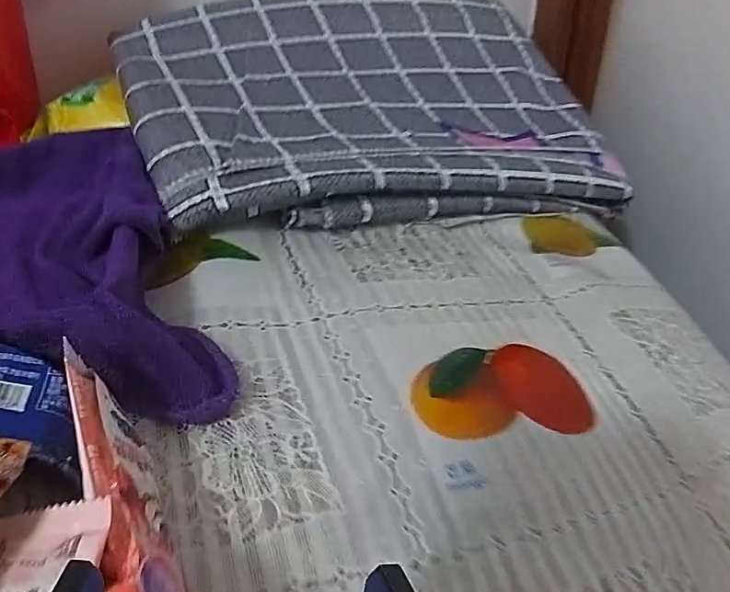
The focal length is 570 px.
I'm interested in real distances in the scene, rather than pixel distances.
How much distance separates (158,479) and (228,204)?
0.146 meters

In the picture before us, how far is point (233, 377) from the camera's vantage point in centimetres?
19.8

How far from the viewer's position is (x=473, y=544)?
0.164m

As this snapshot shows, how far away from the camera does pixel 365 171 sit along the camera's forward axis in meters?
0.301

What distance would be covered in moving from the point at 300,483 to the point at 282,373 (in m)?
0.052

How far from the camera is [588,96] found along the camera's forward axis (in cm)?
51.5

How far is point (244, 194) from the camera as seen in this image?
0.274 meters

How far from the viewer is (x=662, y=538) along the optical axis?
17.4 centimetres

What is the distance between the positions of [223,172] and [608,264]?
8.99 inches

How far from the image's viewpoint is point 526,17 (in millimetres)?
507

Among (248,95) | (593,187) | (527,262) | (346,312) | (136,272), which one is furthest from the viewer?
(593,187)

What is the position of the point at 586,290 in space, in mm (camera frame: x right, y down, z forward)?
(122, -8, 297)

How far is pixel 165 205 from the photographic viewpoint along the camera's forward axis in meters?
0.275

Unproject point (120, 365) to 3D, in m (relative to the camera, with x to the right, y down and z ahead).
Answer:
(-0.083, 0.022, 0.180)

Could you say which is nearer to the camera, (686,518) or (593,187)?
(686,518)

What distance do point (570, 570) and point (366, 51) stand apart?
0.371 metres

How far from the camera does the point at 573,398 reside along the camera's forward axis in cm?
22.6

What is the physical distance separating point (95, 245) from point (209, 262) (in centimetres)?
5.5

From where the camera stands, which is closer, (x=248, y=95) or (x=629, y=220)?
(x=248, y=95)

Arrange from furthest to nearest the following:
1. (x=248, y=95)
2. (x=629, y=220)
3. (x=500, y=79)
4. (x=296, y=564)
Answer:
1. (x=629, y=220)
2. (x=500, y=79)
3. (x=248, y=95)
4. (x=296, y=564)

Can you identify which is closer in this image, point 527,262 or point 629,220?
point 527,262

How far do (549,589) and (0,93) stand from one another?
398mm

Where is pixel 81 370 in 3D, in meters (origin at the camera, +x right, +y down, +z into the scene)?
(-0.089, 0.021, 0.162)
